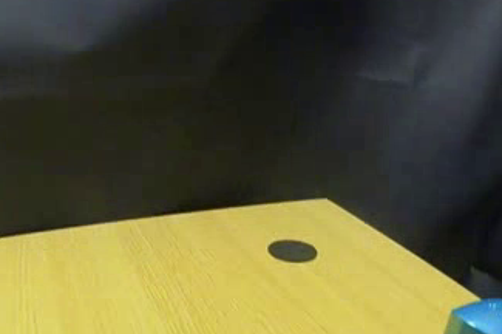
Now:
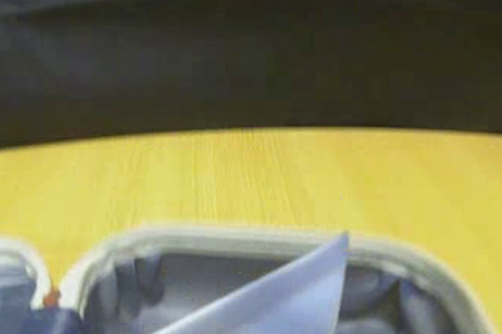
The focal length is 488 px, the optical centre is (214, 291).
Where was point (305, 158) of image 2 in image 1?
out of view
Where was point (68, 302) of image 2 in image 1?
out of view
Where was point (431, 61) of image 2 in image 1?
[52, 152]
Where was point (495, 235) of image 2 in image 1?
[82, 323]
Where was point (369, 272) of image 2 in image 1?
out of view
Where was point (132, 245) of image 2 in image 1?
out of view
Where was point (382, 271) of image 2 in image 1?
out of view
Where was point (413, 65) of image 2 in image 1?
[34, 161]
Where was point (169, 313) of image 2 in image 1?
out of view
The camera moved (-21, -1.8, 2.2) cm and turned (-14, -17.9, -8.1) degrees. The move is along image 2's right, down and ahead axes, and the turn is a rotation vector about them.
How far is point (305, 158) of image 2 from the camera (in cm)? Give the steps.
Match in image 1: out of view, so can't triangulate
Depth by eye ≈ 44.1 cm
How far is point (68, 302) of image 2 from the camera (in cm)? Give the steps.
Match in image 1: out of view, so can't triangulate
Depth by eye ≈ 22.5 cm
